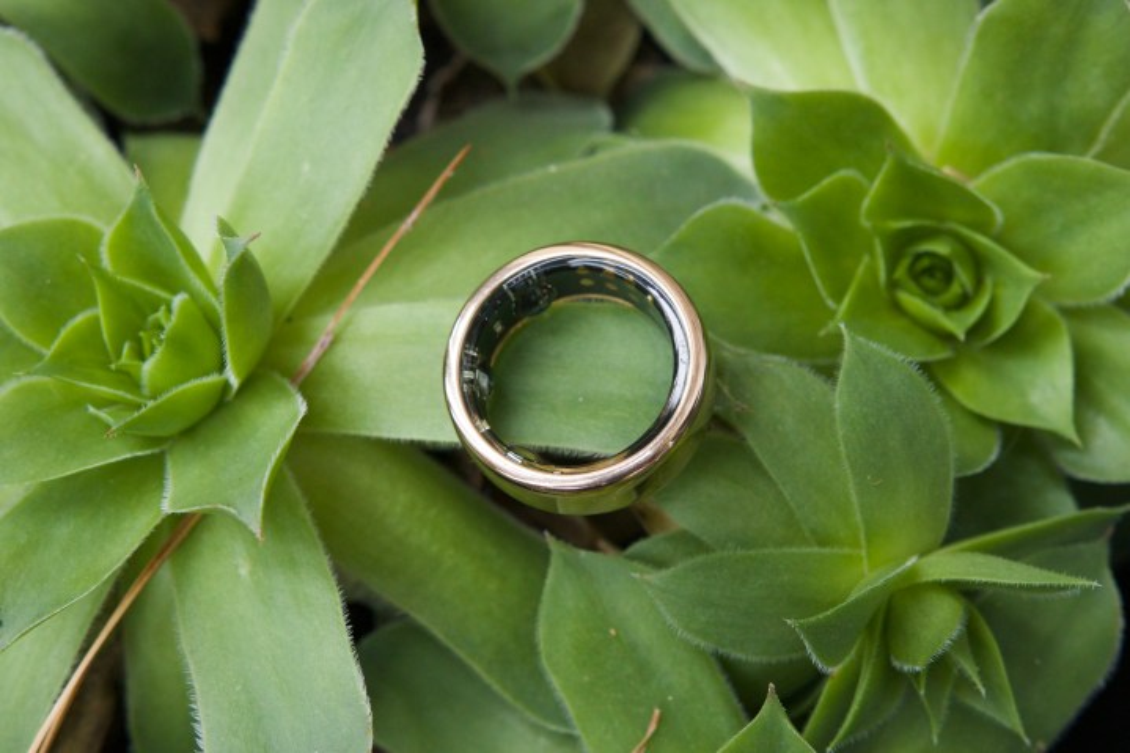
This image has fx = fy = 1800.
Input: Looking at the picture, what's the actual width of the leaf with serrated edge @ x=434, y=555?
Output: about 1.4 cm
Input: Work out how far the ring is from the camera's viewpoint.
Output: about 17.2 cm
Input: Does the ring measure less than 1.2 cm from side to side?
Output: no
Input: What would a ruler say the fleshy green leaf @ x=461, y=260 is, lengthwise?
Output: about 4.7 cm
